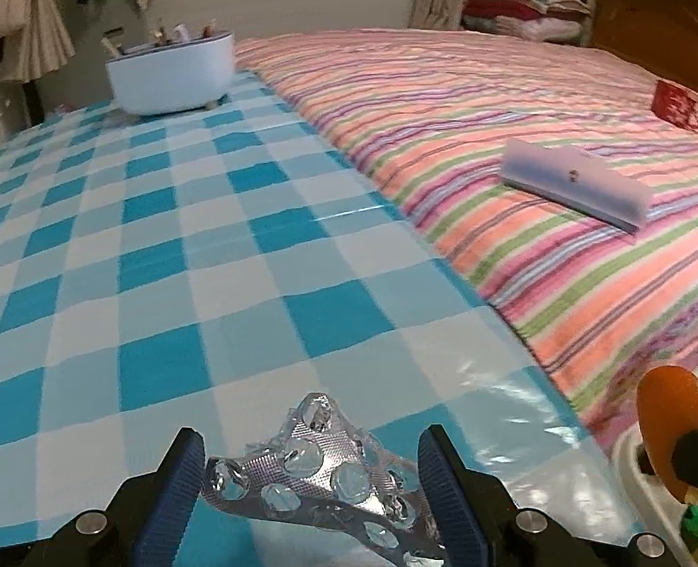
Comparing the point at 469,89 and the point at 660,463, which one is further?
the point at 469,89

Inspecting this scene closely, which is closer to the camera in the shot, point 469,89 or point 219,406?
point 219,406

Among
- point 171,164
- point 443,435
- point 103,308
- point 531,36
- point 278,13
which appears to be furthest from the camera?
point 278,13

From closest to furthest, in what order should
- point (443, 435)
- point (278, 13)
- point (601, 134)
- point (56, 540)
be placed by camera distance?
1. point (56, 540)
2. point (443, 435)
3. point (601, 134)
4. point (278, 13)

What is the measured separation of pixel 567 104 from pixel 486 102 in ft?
0.72

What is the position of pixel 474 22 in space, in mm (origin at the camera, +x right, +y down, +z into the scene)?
(832, -1682, 2340)

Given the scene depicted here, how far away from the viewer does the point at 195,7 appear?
2.02 meters

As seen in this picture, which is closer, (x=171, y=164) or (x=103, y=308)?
(x=103, y=308)

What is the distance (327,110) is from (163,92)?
257mm

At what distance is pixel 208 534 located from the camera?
0.536 ft

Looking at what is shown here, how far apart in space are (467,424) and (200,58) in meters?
0.62

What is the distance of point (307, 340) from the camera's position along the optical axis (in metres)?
0.26

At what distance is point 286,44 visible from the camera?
1101mm

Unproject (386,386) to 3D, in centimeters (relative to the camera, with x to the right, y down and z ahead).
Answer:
(2.1, 5.6, 23.1)

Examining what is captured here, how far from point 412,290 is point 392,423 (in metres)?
0.11

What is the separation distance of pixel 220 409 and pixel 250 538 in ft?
0.25

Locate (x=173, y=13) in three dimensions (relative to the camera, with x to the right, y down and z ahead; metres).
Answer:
(-0.940, -1.580, 1.985)

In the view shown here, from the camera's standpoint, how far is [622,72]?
1322 millimetres

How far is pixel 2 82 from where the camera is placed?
1.10 metres

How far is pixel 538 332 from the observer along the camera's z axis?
29.6 cm

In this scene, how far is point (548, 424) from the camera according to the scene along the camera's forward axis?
0.690 ft

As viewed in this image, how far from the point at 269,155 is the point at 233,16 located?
2.29 meters

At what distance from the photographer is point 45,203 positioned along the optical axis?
425 mm
